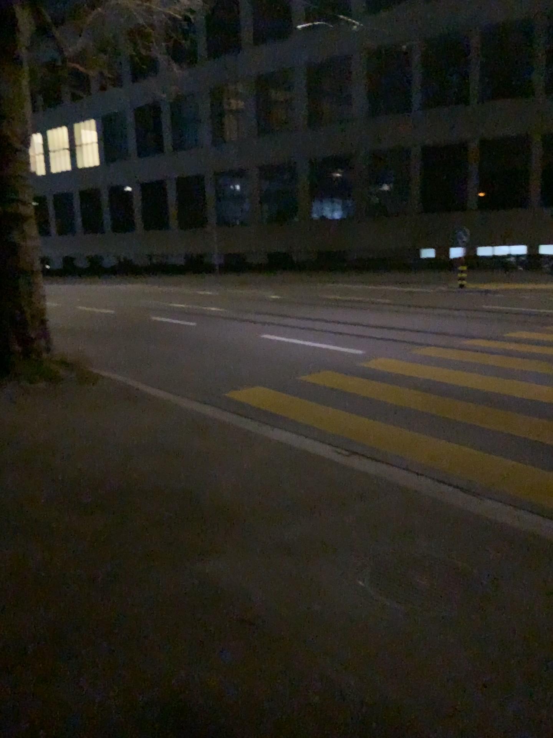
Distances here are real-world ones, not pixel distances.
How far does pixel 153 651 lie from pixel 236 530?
3.84ft

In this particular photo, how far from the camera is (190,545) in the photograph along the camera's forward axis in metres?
3.43

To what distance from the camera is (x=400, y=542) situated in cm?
345

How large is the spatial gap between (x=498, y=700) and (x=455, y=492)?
2102 millimetres

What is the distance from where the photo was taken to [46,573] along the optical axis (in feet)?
10.2

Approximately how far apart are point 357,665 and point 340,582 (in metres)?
0.64

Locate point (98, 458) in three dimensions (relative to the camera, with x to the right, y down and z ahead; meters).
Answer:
(-1.42, 0.78, 4.93)

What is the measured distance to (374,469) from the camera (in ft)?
15.4

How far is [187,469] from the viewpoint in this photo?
4.72m

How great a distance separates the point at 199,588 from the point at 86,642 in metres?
0.58

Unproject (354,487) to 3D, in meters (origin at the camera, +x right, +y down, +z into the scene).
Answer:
(0.56, 0.89, 4.34)

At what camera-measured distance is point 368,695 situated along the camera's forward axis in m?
2.20

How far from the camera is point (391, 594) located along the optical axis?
9.47 feet

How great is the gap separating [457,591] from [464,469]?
5.84 feet

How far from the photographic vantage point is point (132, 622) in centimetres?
269

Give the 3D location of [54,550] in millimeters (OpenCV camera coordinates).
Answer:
(-1201, 1032, 3365)

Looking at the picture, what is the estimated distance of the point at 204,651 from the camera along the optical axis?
2.47 metres
